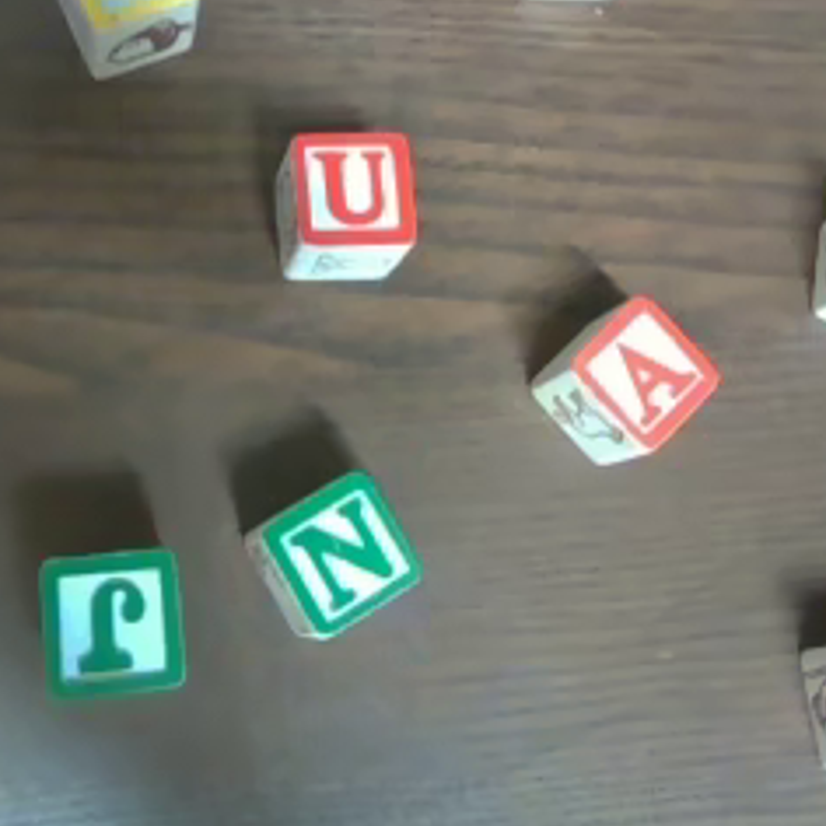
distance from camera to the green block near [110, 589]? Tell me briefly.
The distance from the camera to the green block near [110, 589] is 25.3cm.
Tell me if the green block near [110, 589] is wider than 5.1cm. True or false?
false
